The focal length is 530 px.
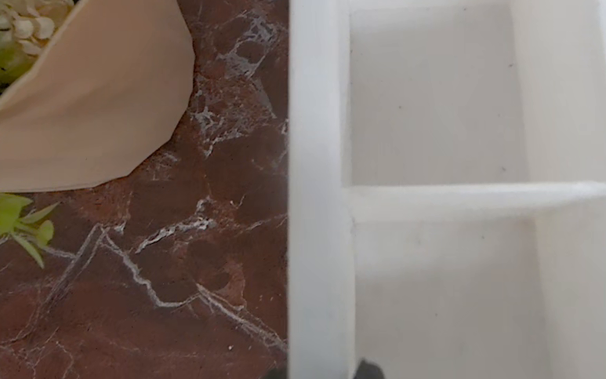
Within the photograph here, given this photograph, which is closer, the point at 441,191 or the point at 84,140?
the point at 441,191

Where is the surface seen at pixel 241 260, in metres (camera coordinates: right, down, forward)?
(-0.040, 0.041, 0.361)

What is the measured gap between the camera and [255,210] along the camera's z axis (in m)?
0.36

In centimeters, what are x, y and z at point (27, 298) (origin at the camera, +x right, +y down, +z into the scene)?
(-18.2, 6.4, 37.4)

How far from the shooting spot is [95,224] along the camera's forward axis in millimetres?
375

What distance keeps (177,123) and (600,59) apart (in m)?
0.30

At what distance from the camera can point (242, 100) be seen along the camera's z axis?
1.230 feet

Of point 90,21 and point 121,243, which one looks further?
point 121,243

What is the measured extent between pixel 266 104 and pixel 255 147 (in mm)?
30

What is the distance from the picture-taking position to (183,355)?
359 millimetres

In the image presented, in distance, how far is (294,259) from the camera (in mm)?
92

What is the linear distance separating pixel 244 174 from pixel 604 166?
272 mm

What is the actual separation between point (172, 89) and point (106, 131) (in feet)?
0.22

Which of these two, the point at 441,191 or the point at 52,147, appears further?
the point at 52,147

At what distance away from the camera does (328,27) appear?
4.04 inches

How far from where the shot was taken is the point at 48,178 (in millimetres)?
294

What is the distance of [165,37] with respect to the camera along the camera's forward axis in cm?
28.8

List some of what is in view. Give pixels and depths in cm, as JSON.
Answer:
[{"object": "plant pot", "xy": [96, 86], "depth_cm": 23.2}]
